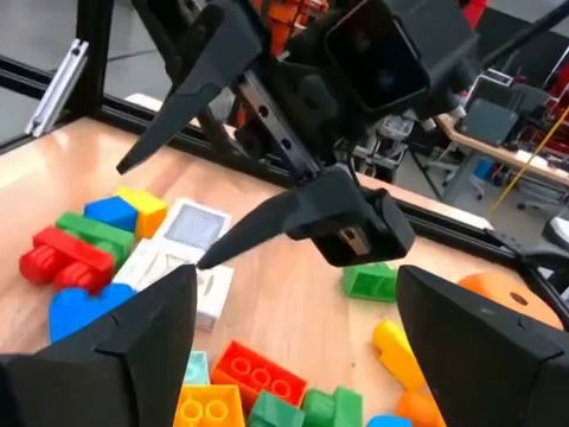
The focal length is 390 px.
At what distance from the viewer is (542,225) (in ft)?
12.238

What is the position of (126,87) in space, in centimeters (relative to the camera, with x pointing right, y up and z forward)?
(-125.4, 99.8, 294.6)

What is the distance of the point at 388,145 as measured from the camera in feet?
7.183

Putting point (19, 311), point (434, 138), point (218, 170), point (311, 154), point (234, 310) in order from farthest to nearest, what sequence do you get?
point (434, 138) → point (218, 170) → point (234, 310) → point (19, 311) → point (311, 154)

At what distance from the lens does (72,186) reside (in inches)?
16.22

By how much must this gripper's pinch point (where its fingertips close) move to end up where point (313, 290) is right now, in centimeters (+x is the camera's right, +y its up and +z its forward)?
(2.6, -6.1, 29.7)

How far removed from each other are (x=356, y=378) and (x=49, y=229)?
0.284 m

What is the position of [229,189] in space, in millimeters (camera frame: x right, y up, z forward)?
(-78, 34, 530)

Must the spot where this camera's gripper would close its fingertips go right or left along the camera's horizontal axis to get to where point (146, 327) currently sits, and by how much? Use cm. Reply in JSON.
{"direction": "left", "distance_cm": 2.9}

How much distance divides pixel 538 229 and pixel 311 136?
4096 millimetres

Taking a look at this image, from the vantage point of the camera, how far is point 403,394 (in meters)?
0.310

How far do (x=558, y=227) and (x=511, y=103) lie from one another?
660 mm

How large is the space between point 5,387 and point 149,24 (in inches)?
7.79

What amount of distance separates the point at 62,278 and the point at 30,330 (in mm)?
41

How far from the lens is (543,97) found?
225.3 centimetres

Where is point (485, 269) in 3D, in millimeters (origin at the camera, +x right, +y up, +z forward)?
(299, -84, 587)

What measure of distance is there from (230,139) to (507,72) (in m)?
4.877

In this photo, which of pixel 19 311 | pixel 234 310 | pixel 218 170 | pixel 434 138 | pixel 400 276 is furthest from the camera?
pixel 434 138

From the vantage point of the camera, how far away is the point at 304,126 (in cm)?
19.3

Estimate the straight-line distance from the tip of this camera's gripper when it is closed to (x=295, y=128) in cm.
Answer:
10.5

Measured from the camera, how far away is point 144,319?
7.1 cm

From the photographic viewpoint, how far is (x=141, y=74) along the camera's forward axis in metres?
3.359

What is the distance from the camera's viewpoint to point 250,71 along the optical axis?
185mm

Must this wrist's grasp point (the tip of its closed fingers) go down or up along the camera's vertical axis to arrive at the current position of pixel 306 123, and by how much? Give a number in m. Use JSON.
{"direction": "up", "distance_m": 0.064}

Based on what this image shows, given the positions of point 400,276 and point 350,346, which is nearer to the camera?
point 400,276

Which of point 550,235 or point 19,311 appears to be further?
point 550,235

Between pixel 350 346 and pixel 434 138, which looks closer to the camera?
pixel 350 346
